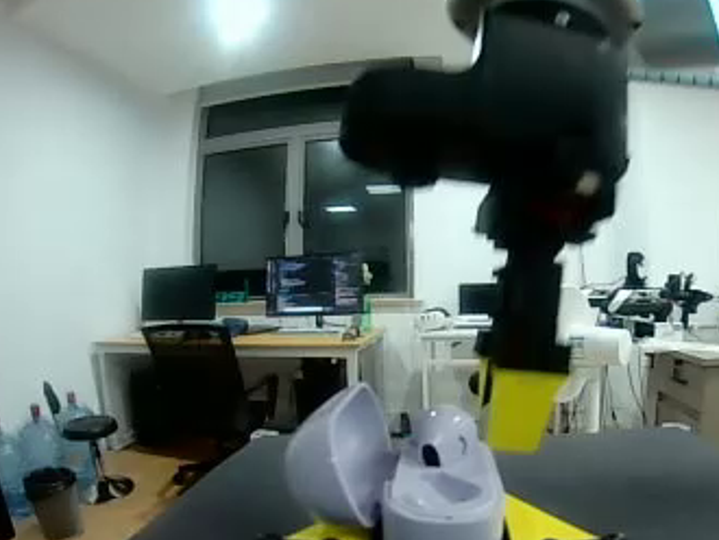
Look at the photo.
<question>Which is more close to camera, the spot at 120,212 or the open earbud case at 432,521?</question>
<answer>I'd say the open earbud case at 432,521.</answer>
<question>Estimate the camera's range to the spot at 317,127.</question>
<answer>Close to 3.18m.</answer>
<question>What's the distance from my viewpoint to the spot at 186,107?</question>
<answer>The camera is 3.29m from the spot at 186,107.</answer>
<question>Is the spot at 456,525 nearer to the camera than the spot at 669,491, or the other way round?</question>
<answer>That would be the spot at 456,525.</answer>
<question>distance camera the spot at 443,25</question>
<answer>Close to 2.44m.</answer>
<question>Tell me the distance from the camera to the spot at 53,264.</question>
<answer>Estimated at 2.18m.</answer>
